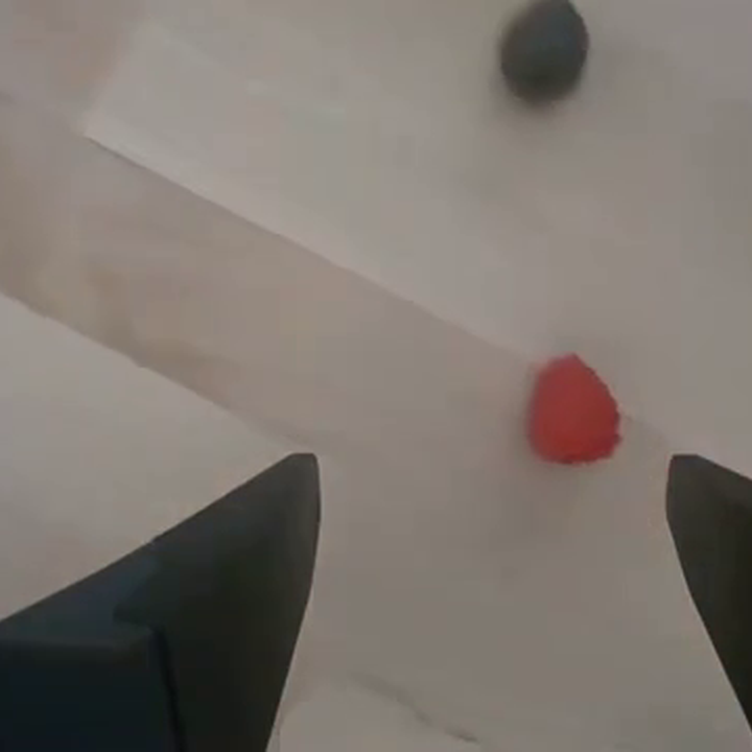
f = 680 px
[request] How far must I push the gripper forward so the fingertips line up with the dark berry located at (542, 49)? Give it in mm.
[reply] 105 mm.
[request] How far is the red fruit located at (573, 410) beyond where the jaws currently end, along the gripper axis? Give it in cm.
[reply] 6.4 cm.
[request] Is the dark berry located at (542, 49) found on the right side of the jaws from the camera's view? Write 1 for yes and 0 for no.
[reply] 1
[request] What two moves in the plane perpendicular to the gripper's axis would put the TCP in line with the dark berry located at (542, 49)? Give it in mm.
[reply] Right: 16 mm, then up: 75 mm.
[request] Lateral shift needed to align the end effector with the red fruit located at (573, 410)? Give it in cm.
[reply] Right: 2.2 cm.
